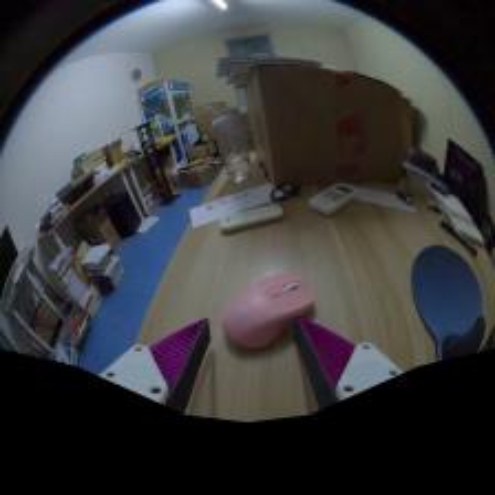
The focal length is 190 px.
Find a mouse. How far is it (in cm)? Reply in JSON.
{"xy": [259, 314], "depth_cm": 17.7}
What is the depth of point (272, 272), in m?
0.27
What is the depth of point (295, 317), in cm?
18.1
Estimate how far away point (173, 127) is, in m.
2.62
